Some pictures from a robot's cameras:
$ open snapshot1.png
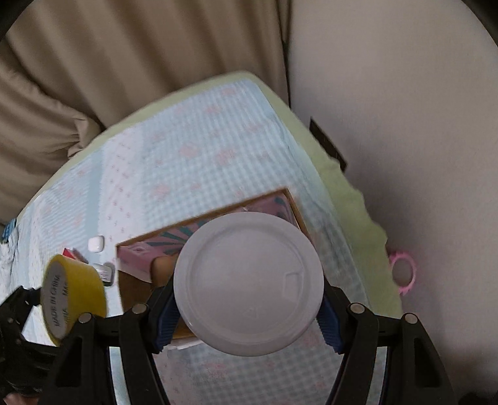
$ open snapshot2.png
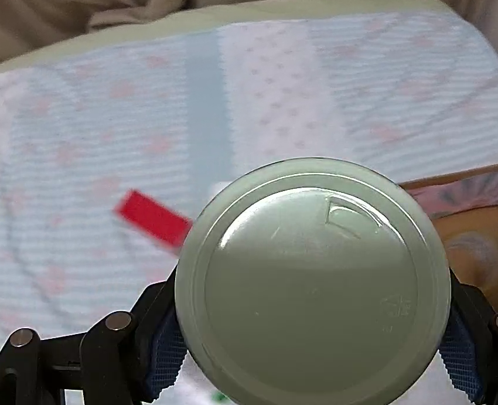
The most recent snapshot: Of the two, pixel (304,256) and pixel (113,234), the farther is pixel (113,234).
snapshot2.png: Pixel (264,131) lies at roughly 20.9 in from the camera.
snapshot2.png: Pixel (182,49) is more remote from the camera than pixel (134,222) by 7.7 in.
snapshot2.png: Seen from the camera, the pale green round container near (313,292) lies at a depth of 3.6 in.
